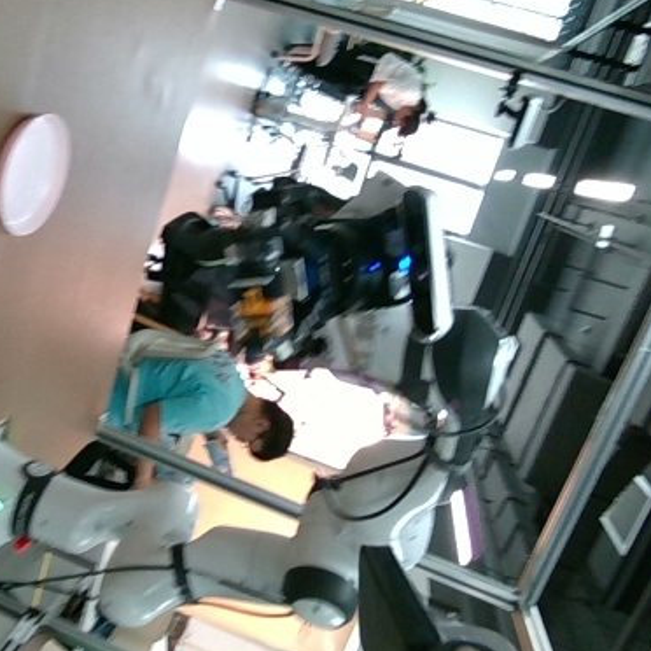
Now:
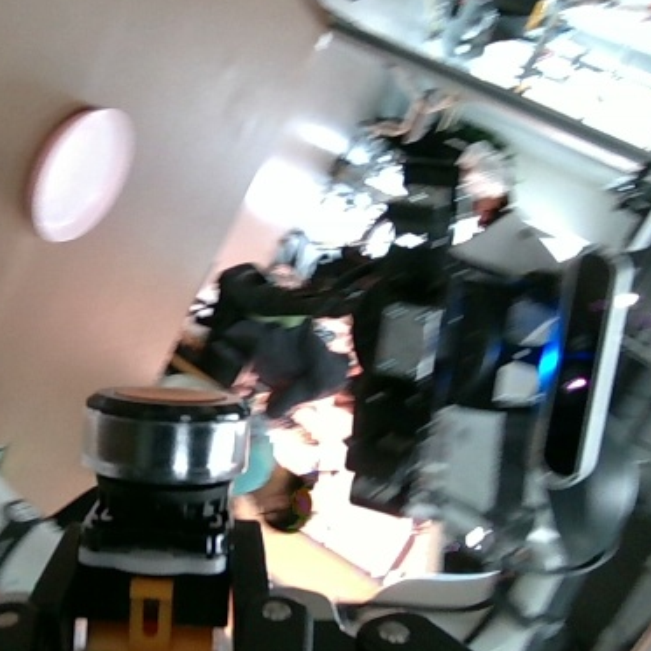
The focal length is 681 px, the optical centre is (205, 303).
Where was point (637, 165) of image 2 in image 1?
[507, 74]
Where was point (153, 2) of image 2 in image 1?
[65, 13]
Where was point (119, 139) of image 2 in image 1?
[58, 136]
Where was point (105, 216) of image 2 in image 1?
[58, 203]
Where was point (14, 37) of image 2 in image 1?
out of view
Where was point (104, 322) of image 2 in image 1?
[72, 296]
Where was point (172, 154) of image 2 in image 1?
[104, 137]
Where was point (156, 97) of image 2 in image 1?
[82, 91]
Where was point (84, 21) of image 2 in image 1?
[13, 46]
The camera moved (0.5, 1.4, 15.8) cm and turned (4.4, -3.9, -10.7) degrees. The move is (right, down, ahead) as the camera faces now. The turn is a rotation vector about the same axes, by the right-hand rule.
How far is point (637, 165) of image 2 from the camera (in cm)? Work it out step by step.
Same point in image 1: (507, 74)
Lens distortion: small
Corrected for the turn = (507, 74) rotated by (-4.4, 3.9, 10.7) degrees = (591, 188)
Disparity in x = 591 - 637 = -46 px
Pixels from centre = 591 - 205 = 386 px
Depth = (focal length · move right - pixels from centre · move ahead) / disparity = (681 · 0.5 - 386 · 15.8) / (-46) = (340.5 - 6098.8) / (-46) = -5758.3 / (-46) = 125.2 cm
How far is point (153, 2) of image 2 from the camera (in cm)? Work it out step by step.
Same point in image 1: (65, 13)
Lens distortion: small
Corrected for the turn = (65, 13) rotated by (-4.4, 3.9, 10.7) degrees = (165, 59)
Disparity in y = 59 - 2 = 57 px
Pixels from centre = 59 - 303 = -244 px
Depth = (focal length · move down - pixels from centre · move ahead) / disparity = (681 · 1.4 - (-244) · 15.8) / 57 = (953.4 - (-3855.2)) / 57 = 4808.6 / 57 = 84.4 cm
